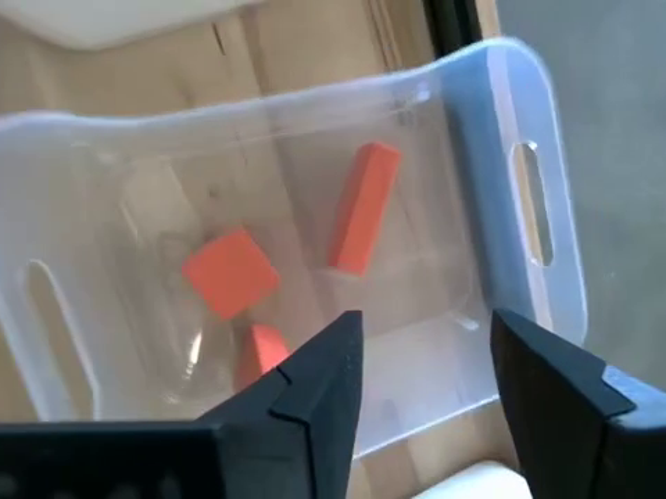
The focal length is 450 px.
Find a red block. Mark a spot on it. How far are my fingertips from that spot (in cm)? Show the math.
Where the fingertips would meet: at (432, 327), depth ~ 10.9 cm
Red block: at (232, 275), depth ~ 19.0 cm
Ahead = object depth - fingertip depth = 19.0 - 10.9 = 8.1 cm
Right of the fingertips ~ -7.7 cm
Down from the fingertips ~ -0.8 cm
Total distance = sqrt(ahead**2 + right**2 + down**2) = sqrt(8.1**2 + (-7.7)**2 + (-0.8)**2) = 11.2 cm
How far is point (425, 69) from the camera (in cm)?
22.5
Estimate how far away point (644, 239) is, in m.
1.51
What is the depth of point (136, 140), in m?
0.20
